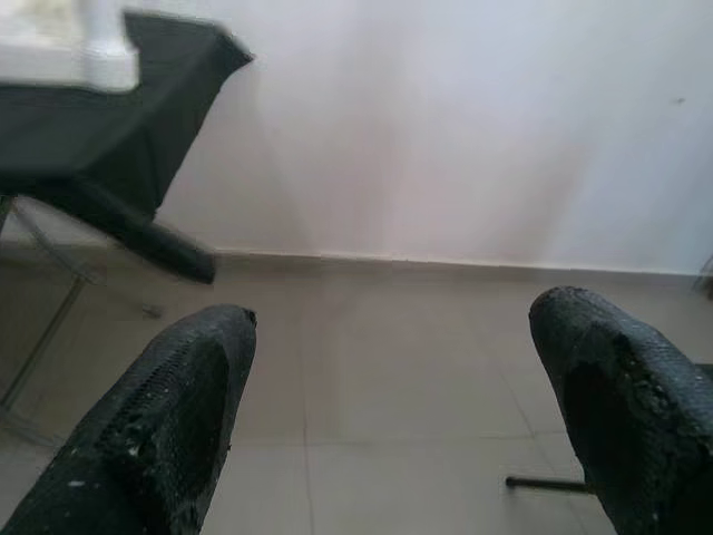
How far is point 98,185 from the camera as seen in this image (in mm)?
381

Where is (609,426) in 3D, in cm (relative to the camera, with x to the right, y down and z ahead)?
(3.9, 2.5, 7.0)

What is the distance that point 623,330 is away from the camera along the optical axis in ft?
0.23

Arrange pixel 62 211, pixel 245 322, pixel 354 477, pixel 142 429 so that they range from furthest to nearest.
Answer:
pixel 354 477, pixel 62 211, pixel 245 322, pixel 142 429

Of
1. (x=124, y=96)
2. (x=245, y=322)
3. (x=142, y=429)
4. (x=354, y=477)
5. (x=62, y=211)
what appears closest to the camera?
(x=142, y=429)

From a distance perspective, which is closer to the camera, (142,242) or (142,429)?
(142,429)

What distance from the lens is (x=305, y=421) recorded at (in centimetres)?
100.7

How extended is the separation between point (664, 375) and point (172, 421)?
70 millimetres

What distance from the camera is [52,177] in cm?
35.7

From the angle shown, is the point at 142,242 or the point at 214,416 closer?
the point at 214,416

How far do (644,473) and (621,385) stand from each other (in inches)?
0.47

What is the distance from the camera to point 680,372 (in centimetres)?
6.3

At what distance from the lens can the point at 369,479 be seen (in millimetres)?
917

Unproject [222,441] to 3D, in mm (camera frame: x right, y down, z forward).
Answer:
(-24, 32, 80)

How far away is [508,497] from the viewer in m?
0.93

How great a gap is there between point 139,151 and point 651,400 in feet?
1.67

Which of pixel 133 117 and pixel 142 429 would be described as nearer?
pixel 142 429

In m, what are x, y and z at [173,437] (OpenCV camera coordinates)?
(-0.026, 0.025, 0.064)

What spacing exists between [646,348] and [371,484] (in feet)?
3.10

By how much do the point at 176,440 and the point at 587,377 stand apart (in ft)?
0.22

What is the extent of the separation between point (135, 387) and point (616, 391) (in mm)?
72

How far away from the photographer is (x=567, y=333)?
0.08m

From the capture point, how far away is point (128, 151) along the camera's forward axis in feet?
1.47
